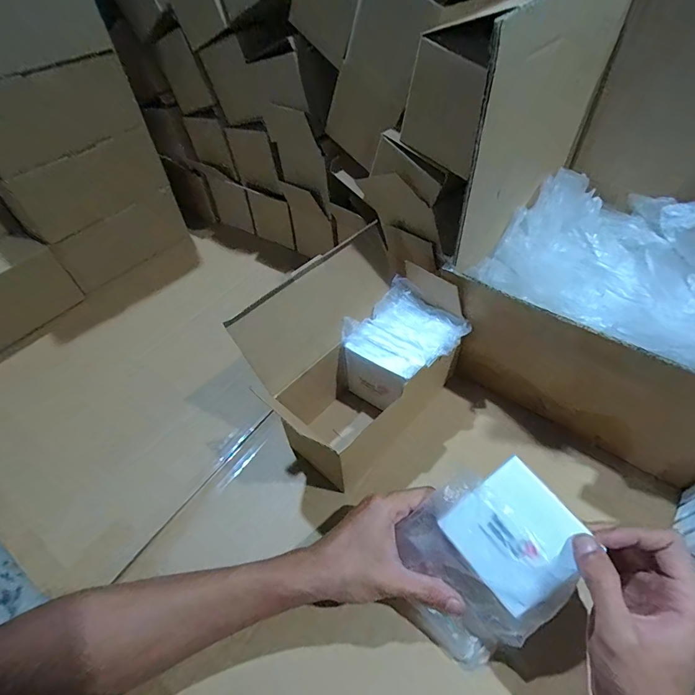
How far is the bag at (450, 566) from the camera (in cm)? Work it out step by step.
Endpoints: (404, 519), (533, 634)
Actual span ≈ 14.0 cm
Span in the image = √((533 − 404)² + (634 − 519)²) = 173 px
Focal length ≈ 390 px
Depth = focal length × actual span ÷ span in the image = 390 × 14.0 ÷ 173 = 31.6 cm
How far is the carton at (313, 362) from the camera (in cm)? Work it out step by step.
Endpoints: (278, 416), (455, 285)
Actual span ≈ 24.6 cm
Span in the image = √((455 − 278)² + (416 − 285)²) = 220 px
Depth = focal length × actual span ÷ span in the image = 390 × 24.6 ÷ 220 = 43.6 cm
